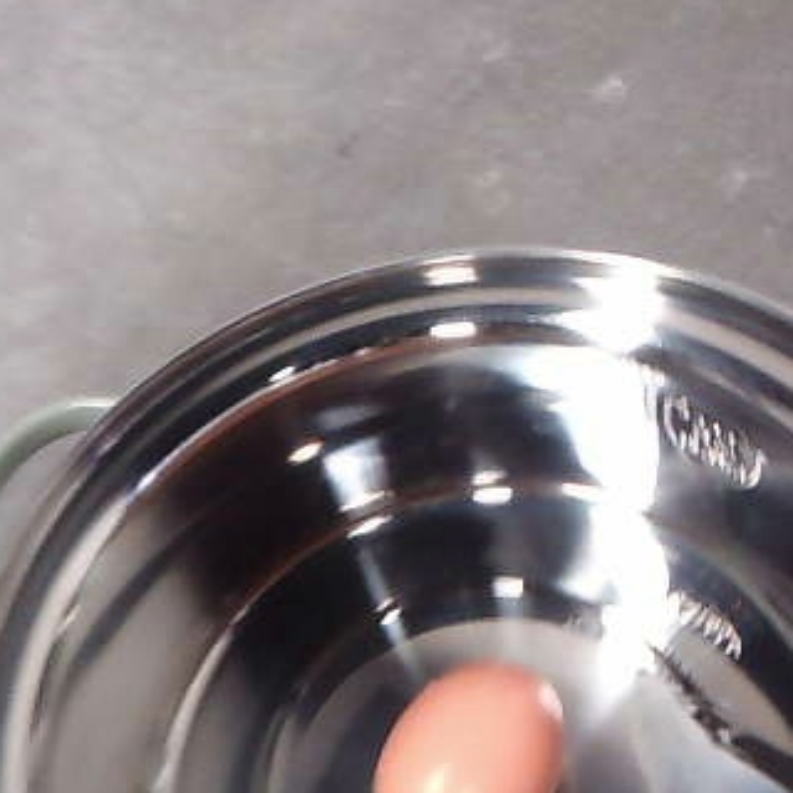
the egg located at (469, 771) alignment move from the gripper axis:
5.0 centimetres right, then 8.8 centimetres down
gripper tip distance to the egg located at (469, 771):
15.3 centimetres
